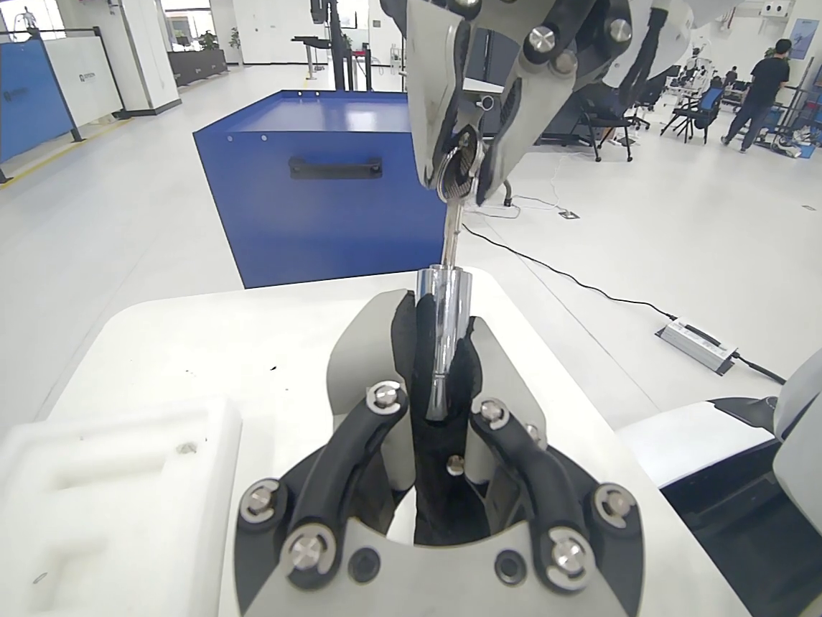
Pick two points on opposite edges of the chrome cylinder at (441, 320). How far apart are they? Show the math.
Actual size ≈ 5.1 cm
Edges: (437, 420), (444, 265)
Apparent size = sqrt((444 - 437)^2 + (420 - 265)^2) = 155 px
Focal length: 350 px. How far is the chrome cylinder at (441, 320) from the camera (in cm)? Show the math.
Distance from the camera = focal length * actual size / apparent size = 350 * 5.1 / 155 = 11.5 cm
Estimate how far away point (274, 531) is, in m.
0.06
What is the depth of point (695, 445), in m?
0.65
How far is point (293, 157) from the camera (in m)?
0.52
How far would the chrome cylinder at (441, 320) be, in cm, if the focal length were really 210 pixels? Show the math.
Distance from the camera = focal length * actual size / apparent size = 210 * 5.1 / 155 = 6.9 cm
